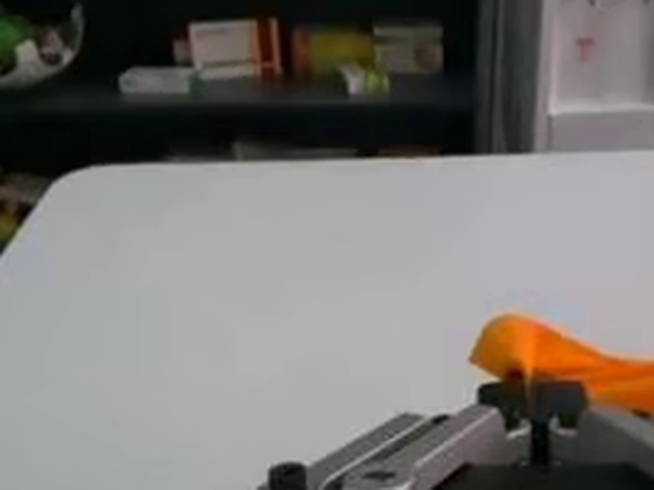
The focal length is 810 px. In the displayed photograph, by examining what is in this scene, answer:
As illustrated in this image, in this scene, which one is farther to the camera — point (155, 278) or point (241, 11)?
point (241, 11)

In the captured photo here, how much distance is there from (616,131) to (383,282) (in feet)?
4.04

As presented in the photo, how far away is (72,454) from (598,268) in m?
0.27

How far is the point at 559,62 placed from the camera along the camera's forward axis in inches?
57.88

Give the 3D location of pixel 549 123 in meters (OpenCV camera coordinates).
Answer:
(0.430, -0.234, 1.502)

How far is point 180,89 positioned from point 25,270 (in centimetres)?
121.8

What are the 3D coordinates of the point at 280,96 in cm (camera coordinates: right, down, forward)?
(-8.5, -29.1, 161.4)

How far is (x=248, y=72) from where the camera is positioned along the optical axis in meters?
1.72

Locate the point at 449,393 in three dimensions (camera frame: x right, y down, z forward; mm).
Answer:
(55, 65, 357)

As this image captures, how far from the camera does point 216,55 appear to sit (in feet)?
5.57

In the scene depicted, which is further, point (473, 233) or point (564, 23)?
point (564, 23)

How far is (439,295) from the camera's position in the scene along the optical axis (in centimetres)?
42.3

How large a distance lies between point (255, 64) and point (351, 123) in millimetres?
264

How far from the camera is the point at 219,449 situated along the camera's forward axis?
343 millimetres

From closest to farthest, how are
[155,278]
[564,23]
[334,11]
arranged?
[155,278] < [564,23] < [334,11]

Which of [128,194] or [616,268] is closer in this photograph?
[616,268]

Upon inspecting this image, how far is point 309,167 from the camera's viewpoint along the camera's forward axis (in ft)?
1.84

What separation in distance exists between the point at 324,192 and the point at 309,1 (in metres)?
1.30

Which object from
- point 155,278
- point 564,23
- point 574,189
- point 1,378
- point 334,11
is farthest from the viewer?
point 334,11

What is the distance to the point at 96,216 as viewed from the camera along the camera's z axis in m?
0.52

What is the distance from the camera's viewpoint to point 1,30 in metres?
1.60

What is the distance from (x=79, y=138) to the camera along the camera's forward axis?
1.94 m

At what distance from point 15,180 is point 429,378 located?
175.6cm
